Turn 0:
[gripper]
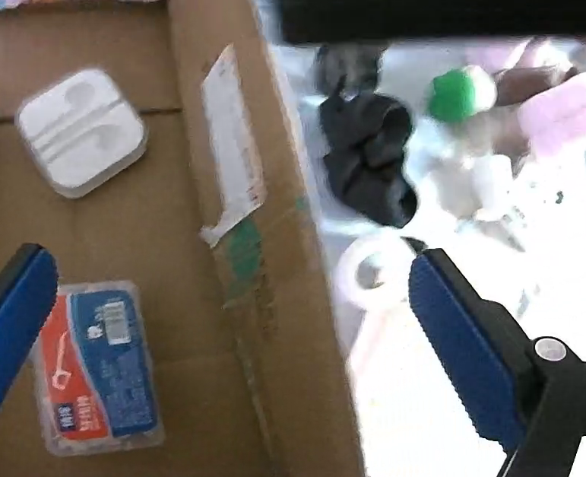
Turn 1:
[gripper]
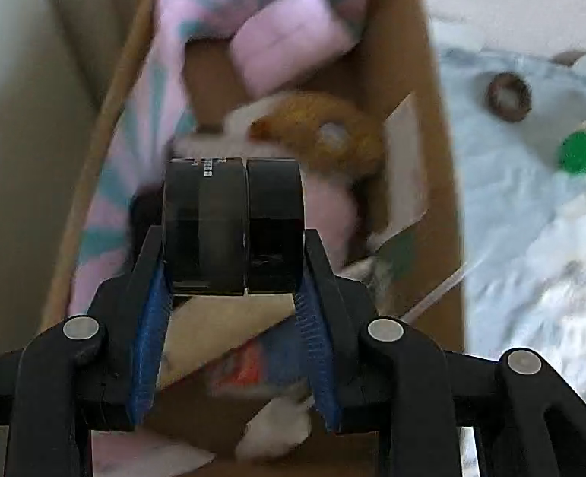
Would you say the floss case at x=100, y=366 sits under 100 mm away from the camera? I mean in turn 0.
No
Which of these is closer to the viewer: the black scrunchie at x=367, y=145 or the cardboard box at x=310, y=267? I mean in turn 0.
The cardboard box
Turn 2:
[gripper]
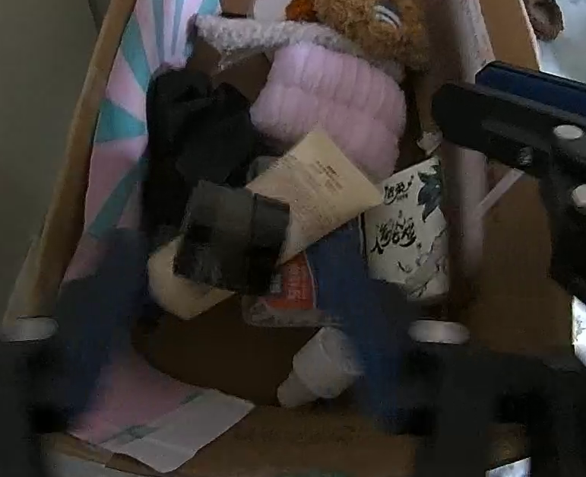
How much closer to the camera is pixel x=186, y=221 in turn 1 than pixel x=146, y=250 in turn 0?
135 mm
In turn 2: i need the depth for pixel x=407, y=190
224 mm
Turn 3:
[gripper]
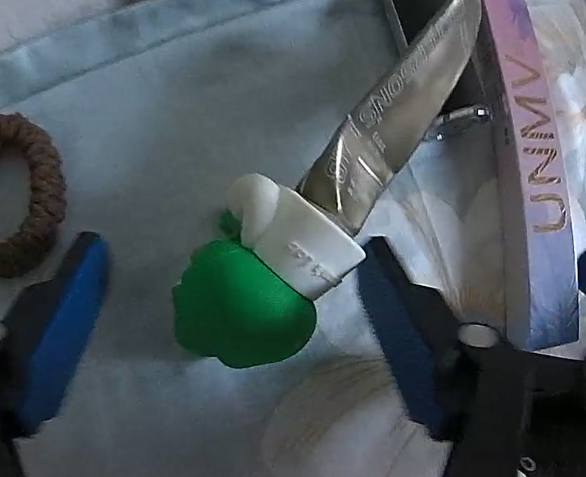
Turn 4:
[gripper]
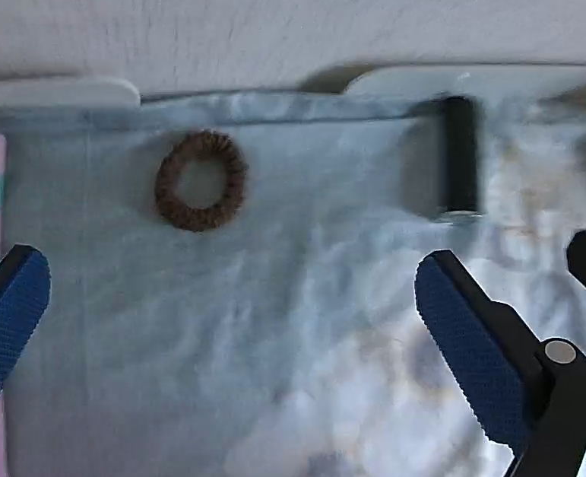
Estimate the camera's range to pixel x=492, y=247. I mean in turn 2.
193 mm
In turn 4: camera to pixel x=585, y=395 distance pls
69 mm
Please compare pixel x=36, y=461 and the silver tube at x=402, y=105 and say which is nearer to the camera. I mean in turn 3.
The silver tube at x=402, y=105
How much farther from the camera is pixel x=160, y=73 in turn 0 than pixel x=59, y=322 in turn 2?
193 mm
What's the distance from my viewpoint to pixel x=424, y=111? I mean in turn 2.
254 mm
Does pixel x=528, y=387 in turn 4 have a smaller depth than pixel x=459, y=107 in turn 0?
Yes
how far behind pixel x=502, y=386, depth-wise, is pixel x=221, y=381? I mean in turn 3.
86 mm
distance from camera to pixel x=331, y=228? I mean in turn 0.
280 mm
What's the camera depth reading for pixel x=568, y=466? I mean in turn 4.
56 mm
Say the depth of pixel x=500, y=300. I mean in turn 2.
187 mm
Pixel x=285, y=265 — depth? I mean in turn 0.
182 mm
